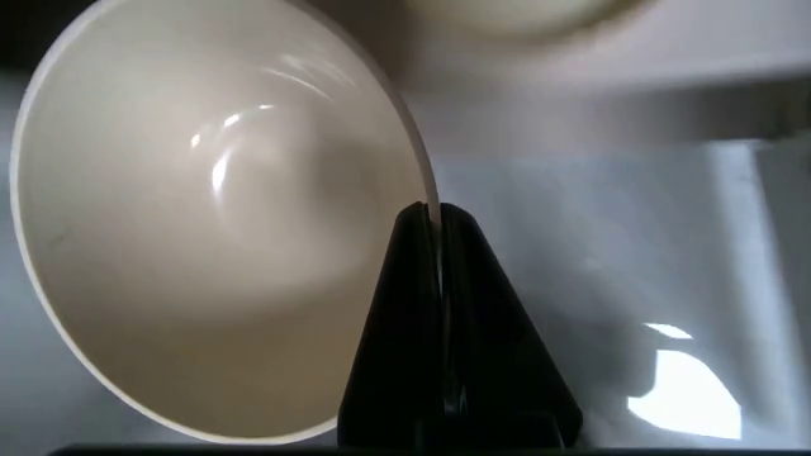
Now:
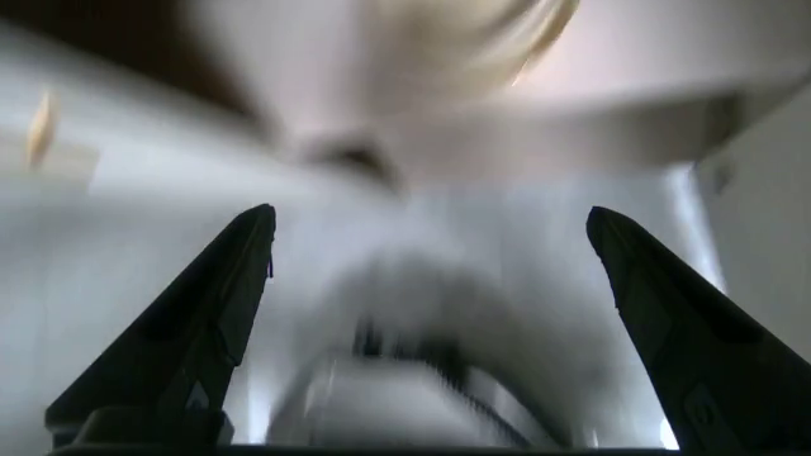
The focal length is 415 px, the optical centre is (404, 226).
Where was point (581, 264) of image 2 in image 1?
[600, 246]
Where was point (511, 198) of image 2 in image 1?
[521, 168]
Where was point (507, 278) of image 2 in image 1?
[514, 260]
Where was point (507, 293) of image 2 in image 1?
[514, 277]
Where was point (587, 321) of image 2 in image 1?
[604, 309]
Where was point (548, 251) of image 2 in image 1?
[562, 231]
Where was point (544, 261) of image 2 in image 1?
[557, 242]
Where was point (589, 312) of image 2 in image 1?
[608, 300]
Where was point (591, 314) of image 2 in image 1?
[609, 303]
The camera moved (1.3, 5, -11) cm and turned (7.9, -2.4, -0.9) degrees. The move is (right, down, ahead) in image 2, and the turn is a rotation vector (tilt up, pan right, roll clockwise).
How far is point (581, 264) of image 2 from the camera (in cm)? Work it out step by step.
Same point in image 1: (600, 246)
Lens distortion: small
Corrected for the turn = (600, 246) rotated by (-7.9, 2.4, 0.9) degrees = (625, 309)
Shift in y = 309 - 264 = 45 px
Pixels from centre = 309 - 226 = 83 px
Depth = (focal length × move down - pixels from centre × move ahead) / shift = (415 × 5 - 83 × (-11)) / 45 = (2075 - (-913)) / 45 = 2988 / 45 = 66.4 cm
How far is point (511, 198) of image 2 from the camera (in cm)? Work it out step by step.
Same point in image 1: (521, 168)
Lens distortion: small
Corrected for the turn = (521, 168) rotated by (-7.9, 2.4, 0.9) degrees = (539, 227)
Shift in y = 227 - 198 = 29 px
Pixels from centre = 227 - 226 = 1 px
Depth = (focal length × move down - pixels from centre × move ahead) / shift = (415 × 5 - 1 × (-11)) / 29 = (2075 - (-11)) / 29 = 2086 / 29 = 71.9 cm
